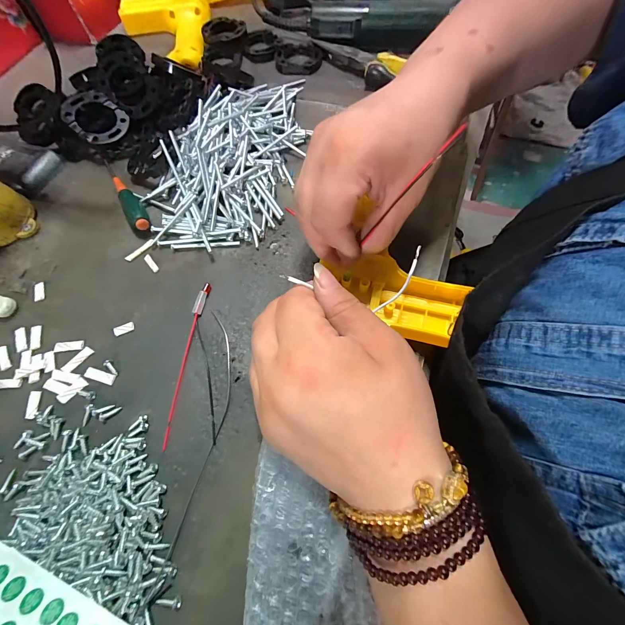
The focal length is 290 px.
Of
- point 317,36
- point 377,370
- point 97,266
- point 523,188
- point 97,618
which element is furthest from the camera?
point 523,188

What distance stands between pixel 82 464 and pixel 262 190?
0.25 metres

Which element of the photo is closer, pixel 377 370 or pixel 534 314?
pixel 377 370

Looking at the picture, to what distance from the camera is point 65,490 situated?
186 mm

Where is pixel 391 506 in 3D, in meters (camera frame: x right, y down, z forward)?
(0.033, 0.080, 0.121)

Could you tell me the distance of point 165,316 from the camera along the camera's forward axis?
241 mm

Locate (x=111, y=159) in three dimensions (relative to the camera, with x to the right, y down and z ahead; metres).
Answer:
(-0.214, -0.163, 0.312)

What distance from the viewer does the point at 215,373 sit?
8.63 inches

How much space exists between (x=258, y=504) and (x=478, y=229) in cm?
135.8

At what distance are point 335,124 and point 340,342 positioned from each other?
11.6cm

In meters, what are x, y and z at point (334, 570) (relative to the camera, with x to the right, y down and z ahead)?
(0.012, 0.133, 0.151)

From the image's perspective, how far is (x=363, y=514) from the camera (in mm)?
129

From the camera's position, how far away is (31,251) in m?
0.27

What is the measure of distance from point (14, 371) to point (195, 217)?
0.18 m

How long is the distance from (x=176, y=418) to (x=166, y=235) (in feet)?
0.54

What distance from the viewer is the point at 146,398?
8.37 inches

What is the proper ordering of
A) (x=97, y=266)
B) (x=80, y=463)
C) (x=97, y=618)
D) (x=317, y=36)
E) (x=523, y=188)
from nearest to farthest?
(x=97, y=618), (x=80, y=463), (x=97, y=266), (x=317, y=36), (x=523, y=188)

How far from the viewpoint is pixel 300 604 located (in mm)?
152

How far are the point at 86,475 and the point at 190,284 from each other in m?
0.15

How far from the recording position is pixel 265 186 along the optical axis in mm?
277

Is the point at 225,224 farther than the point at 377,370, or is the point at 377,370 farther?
the point at 225,224

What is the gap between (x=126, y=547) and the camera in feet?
0.56

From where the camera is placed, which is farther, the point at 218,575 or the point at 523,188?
the point at 523,188
